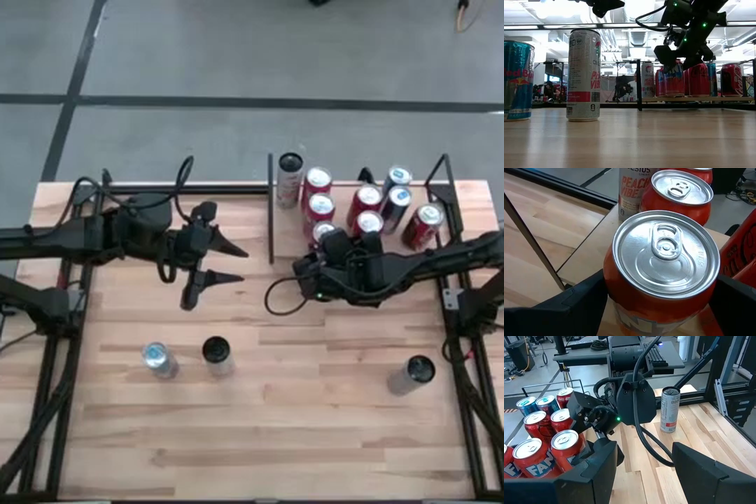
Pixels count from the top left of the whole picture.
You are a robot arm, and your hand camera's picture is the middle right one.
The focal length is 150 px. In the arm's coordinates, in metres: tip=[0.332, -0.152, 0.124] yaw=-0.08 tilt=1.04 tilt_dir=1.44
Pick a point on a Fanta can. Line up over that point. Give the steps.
Fanta can: pixel (659, 275)
Going straight down, the gripper lands at: (660, 276)
Gap right in the image ~ -0.008 m
Gap up in the image ~ -0.019 m
Image right, in the arm's axes = (cos(yaw), sin(yaw)) = (cos(-0.08), sin(-0.08)) = (0.997, -0.080)
Image up, in the arm's axes = (-sin(yaw), cos(yaw)) = (0.080, 0.997)
Move = gap right * image right + gap up * image up = -0.008 * (0.997, -0.080) + (-0.019) * (0.080, 0.997) = (-0.009, -0.018) m
Goal = tip + move = (0.332, -0.152) + (-0.009, -0.018) = (0.323, -0.170) m
Length of the move = sqrt((-0.009)**2 + (-0.018)**2) = 0.02012 m
Lined up before moving (within 0.02 m)? 0.02012 >= 0.02, so no
